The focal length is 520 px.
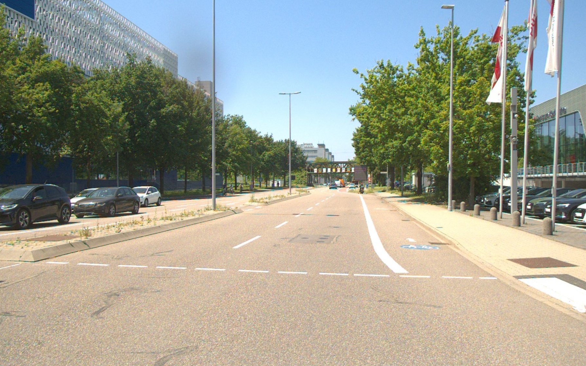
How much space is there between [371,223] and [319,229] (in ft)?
12.9

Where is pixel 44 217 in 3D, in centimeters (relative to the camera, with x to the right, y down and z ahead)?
(-943, 127, 1991)

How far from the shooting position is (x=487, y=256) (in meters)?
11.3

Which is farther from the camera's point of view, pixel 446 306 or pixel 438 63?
pixel 438 63

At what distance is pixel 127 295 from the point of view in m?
7.01

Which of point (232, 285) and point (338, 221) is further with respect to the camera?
point (338, 221)

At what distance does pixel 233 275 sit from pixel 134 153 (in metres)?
54.6

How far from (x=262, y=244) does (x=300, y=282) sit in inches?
195

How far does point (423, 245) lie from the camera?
13.4 m

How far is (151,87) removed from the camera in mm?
63662

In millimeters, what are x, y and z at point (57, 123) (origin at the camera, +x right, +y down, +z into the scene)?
(-18820, -4509, 41826)

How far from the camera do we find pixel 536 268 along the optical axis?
950cm

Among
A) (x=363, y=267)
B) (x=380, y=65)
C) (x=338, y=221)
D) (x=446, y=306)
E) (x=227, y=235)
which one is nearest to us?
(x=446, y=306)

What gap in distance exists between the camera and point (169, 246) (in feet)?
40.9

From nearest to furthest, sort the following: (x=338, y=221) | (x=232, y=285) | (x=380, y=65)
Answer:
(x=232, y=285) < (x=338, y=221) < (x=380, y=65)

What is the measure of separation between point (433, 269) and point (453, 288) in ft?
5.42

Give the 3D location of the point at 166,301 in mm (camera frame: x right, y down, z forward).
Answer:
(-1632, 1451, 6762)

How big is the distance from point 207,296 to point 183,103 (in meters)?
60.1

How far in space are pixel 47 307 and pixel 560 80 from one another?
15.3 meters

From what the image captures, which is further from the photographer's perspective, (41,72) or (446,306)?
(41,72)

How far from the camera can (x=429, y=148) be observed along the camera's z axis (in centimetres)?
3236

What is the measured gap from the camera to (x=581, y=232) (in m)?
15.8

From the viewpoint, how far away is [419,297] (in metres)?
7.19
